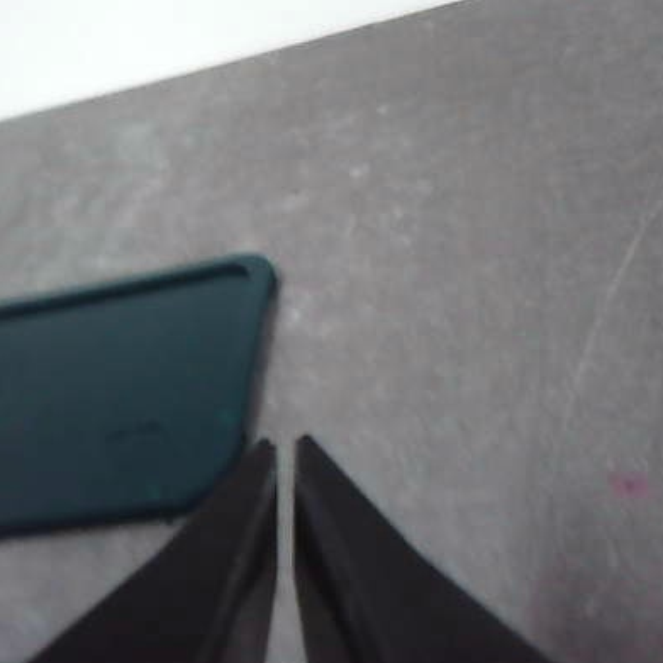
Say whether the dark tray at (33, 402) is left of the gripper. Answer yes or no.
Yes
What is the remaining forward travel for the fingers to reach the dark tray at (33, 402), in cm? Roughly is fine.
About 21 cm.
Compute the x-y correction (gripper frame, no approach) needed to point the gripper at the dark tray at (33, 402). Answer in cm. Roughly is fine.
12 cm to the left, 11 cm down.
